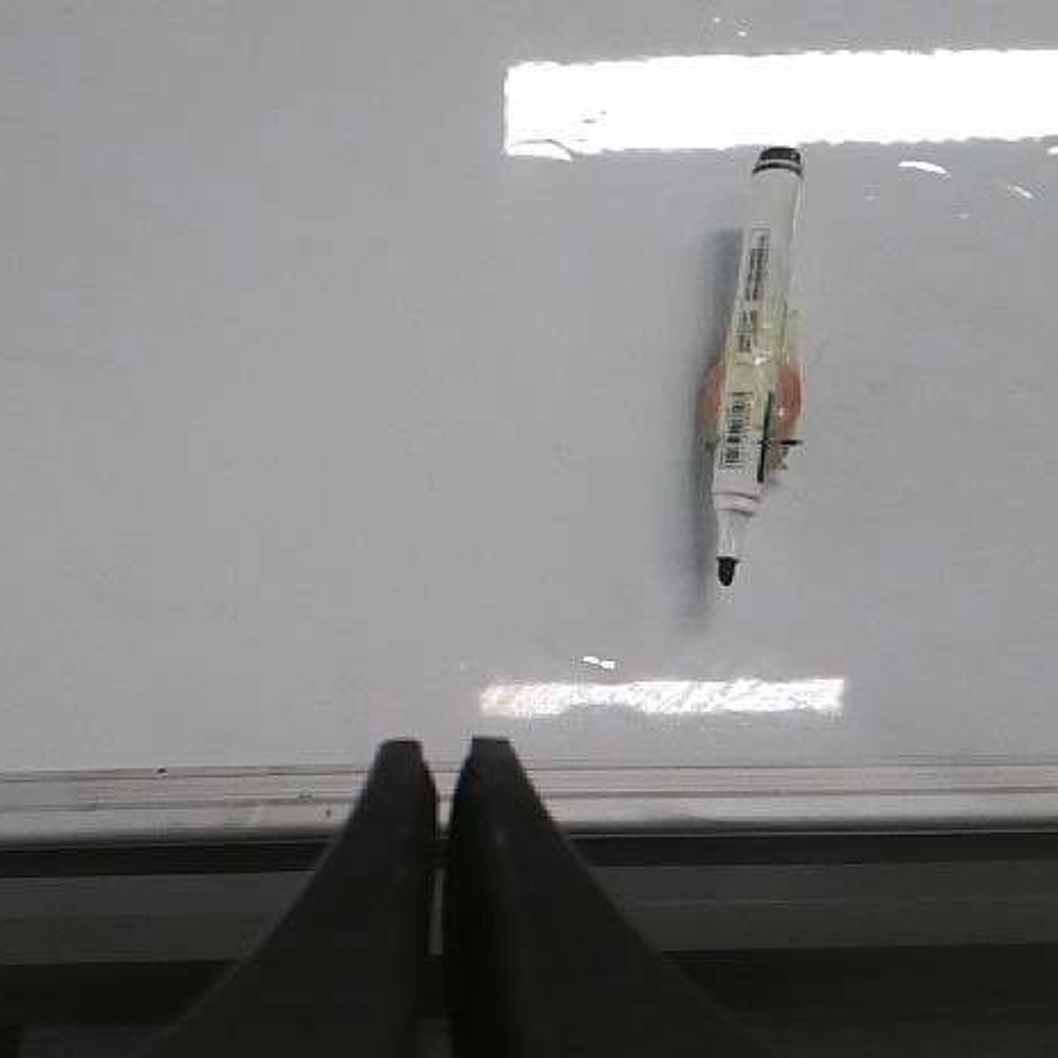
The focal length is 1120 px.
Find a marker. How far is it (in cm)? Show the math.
Position in the image: (753, 386)
Opposite edges: (716, 362), (795, 370)
Apparent size = sqrt((795 - 716)^2 + (370 - 362)^2) = 79 px
True size: about 2.4 cm
Distance from the camera = focal length * true size / apparent size = 1120 * 2.4 / 79 = 34.0 cm
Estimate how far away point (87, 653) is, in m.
0.329
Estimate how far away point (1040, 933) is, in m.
0.368
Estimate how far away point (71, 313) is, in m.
0.356
